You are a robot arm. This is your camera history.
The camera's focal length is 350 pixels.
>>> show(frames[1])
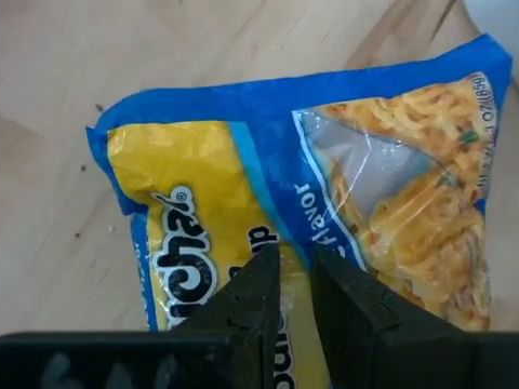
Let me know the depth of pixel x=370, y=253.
3.7 in
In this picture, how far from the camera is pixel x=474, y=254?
3.9 in
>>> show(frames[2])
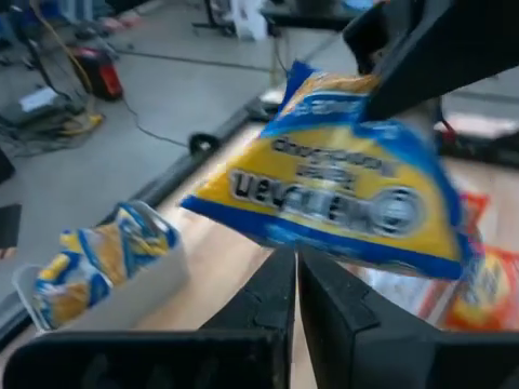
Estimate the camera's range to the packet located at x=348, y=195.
6.3 in
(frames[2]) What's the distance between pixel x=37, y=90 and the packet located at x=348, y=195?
159.5 in
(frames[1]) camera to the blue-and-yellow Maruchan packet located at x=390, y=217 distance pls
3.7 in
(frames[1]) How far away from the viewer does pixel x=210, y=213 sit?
3.6 in
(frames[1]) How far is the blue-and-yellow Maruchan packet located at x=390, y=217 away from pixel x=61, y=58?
4.1 in
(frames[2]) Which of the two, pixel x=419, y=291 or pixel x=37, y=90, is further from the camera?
pixel x=37, y=90
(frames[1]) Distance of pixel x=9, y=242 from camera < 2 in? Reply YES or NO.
NO
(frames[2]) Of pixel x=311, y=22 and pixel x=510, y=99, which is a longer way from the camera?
pixel x=510, y=99
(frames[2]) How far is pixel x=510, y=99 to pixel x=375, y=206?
122.9 in
